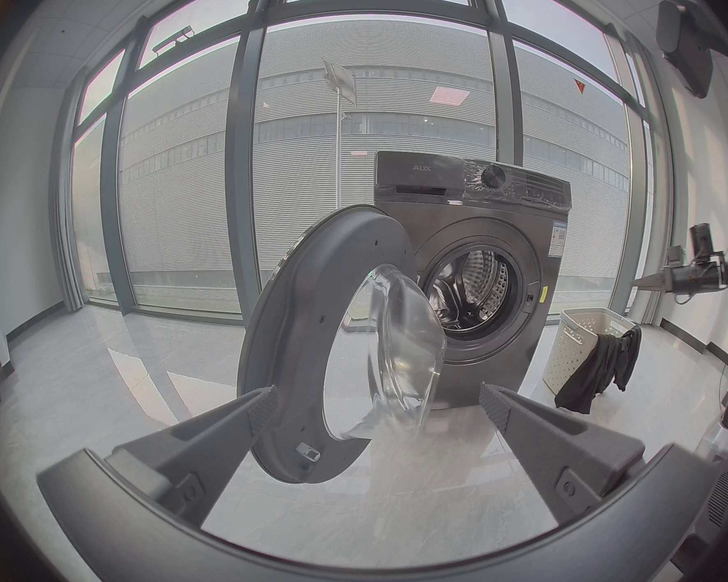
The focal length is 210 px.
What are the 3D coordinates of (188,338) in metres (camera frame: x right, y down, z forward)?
(-1.126, 0.310, 1.131)

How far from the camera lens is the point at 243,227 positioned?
1.07m

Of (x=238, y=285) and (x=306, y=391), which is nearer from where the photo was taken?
(x=306, y=391)

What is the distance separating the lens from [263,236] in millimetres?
1180

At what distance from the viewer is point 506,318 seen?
0.58 metres

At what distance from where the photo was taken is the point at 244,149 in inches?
37.07

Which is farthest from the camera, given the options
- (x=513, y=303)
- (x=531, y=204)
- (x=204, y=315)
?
(x=204, y=315)

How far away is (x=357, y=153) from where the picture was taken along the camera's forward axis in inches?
39.28

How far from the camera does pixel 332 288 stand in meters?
0.21

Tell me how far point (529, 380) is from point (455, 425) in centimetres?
47.6

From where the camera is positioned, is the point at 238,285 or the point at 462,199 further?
the point at 238,285

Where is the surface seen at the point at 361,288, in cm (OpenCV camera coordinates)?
(-0.3, -0.3, 26.2)

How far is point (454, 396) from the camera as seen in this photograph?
686 mm

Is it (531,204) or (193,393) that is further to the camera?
(193,393)

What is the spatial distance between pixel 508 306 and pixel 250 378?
2.288 ft

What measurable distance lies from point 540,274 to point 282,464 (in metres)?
0.73

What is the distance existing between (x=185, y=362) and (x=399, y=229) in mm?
1263

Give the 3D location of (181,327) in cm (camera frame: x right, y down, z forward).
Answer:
(-129.9, 27.2, 124.0)

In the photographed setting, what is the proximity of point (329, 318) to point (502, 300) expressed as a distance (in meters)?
0.65

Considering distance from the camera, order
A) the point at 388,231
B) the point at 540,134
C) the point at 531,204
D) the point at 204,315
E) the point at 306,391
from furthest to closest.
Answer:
the point at 204,315
the point at 540,134
the point at 531,204
the point at 388,231
the point at 306,391

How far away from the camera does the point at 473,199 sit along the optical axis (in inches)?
17.84

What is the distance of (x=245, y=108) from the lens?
2.757ft

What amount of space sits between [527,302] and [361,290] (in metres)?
0.59
